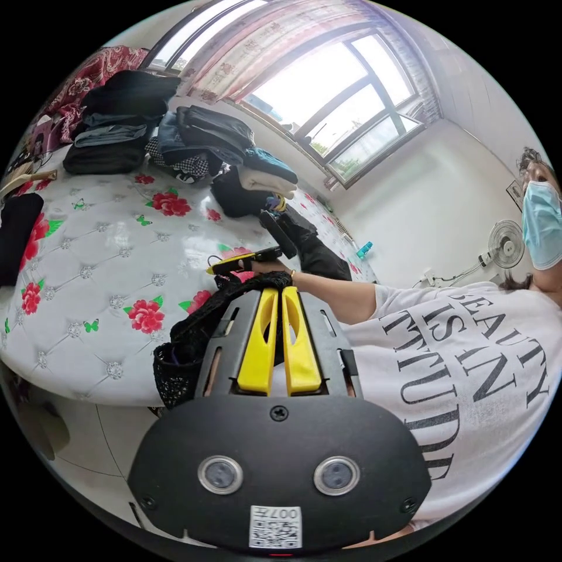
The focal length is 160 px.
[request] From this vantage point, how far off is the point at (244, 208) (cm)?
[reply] 70.6 cm.
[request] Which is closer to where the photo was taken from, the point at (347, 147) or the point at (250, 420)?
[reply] The point at (250, 420).
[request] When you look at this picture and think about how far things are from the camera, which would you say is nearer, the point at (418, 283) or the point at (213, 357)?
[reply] The point at (213, 357).
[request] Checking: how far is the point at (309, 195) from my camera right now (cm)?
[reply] 213.6 cm.
